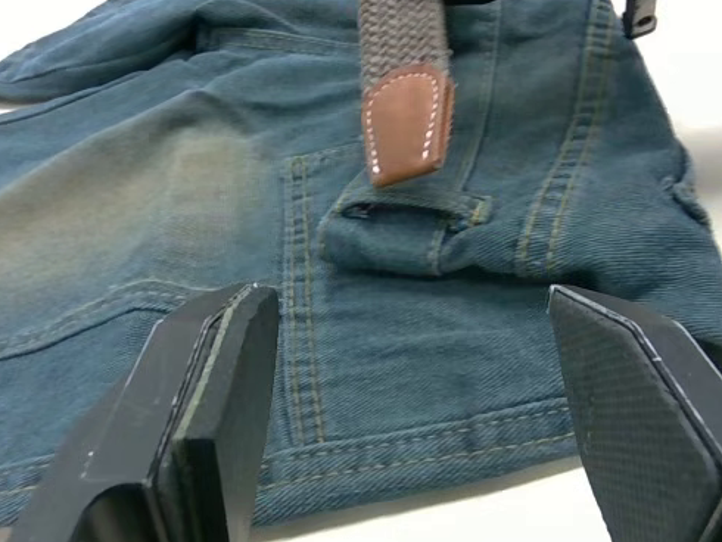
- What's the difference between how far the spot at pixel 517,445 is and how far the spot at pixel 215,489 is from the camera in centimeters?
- 9 centimeters
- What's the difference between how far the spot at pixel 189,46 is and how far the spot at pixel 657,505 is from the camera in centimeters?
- 27 centimeters
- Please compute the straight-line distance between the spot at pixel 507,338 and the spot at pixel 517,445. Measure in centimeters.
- 3 centimeters
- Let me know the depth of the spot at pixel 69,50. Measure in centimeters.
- 35 centimeters
